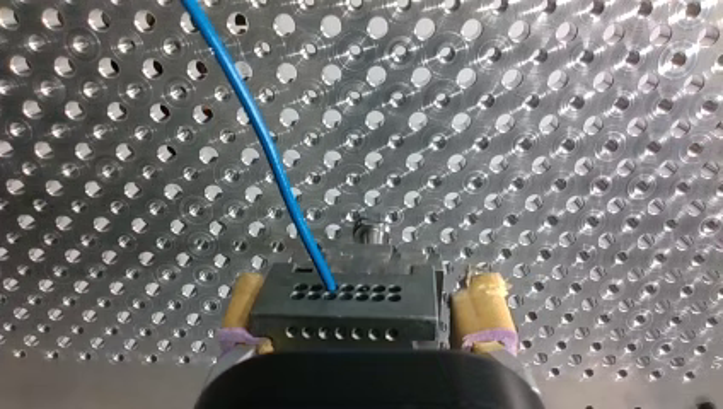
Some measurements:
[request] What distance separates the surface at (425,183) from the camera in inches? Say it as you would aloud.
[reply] Ten inches
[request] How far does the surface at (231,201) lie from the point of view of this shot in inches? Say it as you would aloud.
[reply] Ten inches
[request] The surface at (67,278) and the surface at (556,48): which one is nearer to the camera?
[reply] The surface at (556,48)
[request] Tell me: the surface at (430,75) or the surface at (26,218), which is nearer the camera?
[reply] The surface at (430,75)
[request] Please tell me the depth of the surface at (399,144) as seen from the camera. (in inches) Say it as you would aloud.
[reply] Ten inches
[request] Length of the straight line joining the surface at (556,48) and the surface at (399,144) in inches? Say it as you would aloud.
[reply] Three inches
